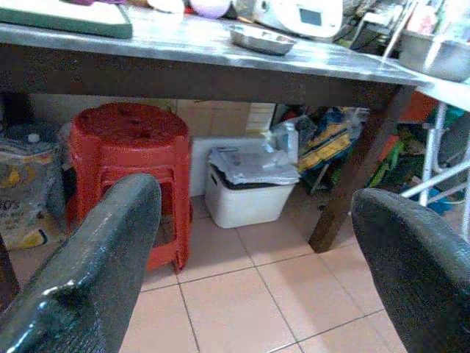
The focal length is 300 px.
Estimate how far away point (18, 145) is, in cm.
81.6
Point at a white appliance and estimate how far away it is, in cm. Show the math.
Location: (307, 18)
Opposite edges: (254, 19), (341, 19)
Span in pixels = 341 - 254 = 87 px
Real span ≈ 31.0 cm
Depth = focal length * real span / span in pixels = 300 * 31.0 / 87 = 106.9 cm
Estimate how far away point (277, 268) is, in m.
1.088
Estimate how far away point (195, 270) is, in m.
1.012
